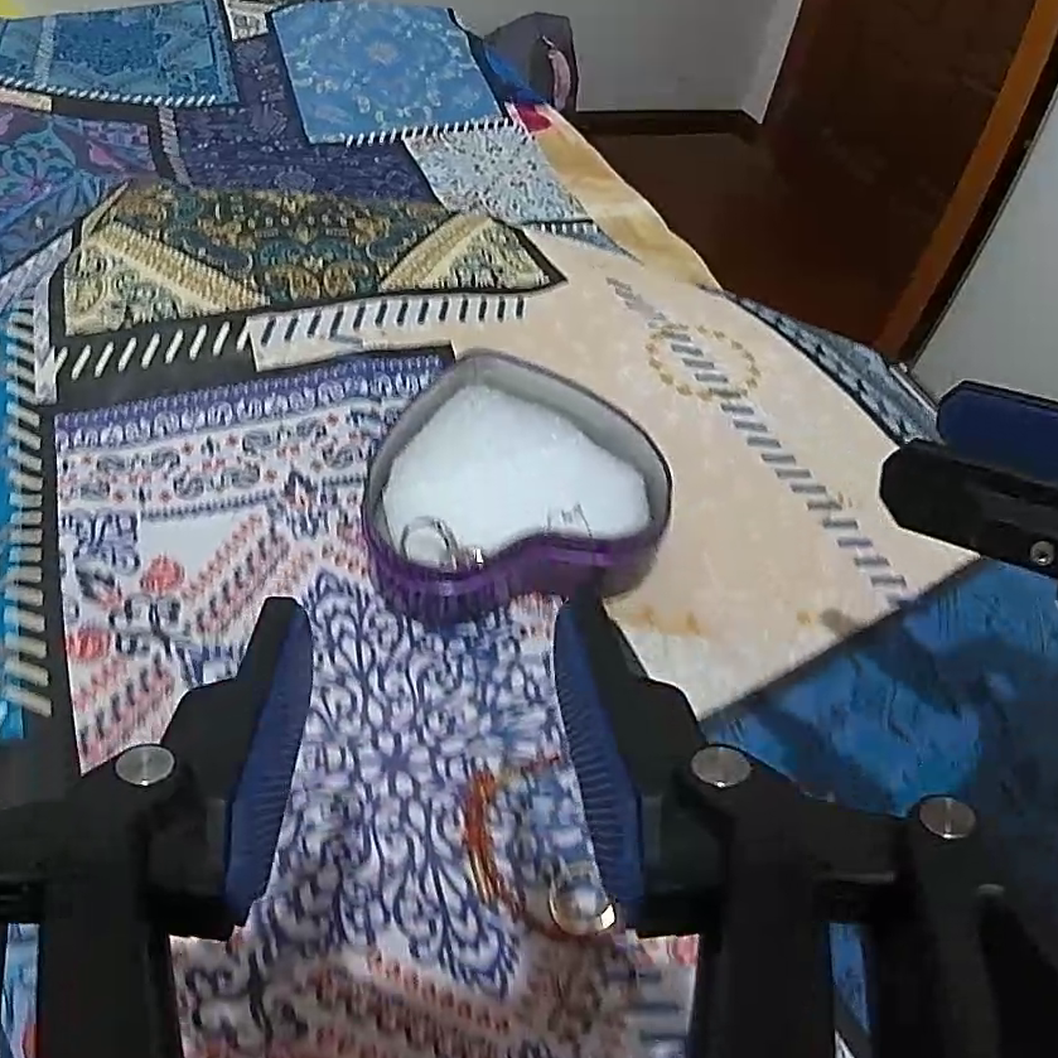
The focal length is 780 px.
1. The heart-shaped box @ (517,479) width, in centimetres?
about 10.1 centimeters
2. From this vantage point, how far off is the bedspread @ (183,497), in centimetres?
about 26.8 centimeters
